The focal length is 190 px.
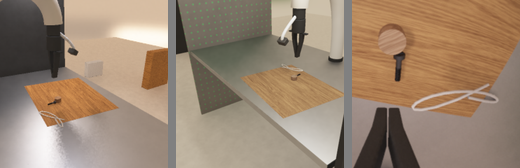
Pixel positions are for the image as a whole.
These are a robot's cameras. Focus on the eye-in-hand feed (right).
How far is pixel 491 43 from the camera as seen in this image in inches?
10.43

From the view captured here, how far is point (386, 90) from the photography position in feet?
0.90

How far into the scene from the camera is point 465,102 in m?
0.33

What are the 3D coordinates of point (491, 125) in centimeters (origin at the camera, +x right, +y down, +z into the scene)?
(11.8, 8.5, 38.6)

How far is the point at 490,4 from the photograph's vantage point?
229 millimetres

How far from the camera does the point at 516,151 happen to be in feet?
1.63

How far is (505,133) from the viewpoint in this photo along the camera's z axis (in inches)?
16.53

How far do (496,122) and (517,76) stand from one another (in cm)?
11.5

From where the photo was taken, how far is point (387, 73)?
257 millimetres

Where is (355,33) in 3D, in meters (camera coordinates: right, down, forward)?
(-0.095, -0.062, 0.212)

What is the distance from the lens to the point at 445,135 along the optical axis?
1.221 feet

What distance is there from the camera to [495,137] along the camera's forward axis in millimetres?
420

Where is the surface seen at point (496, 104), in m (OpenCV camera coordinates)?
(0.114, 0.038, 0.348)
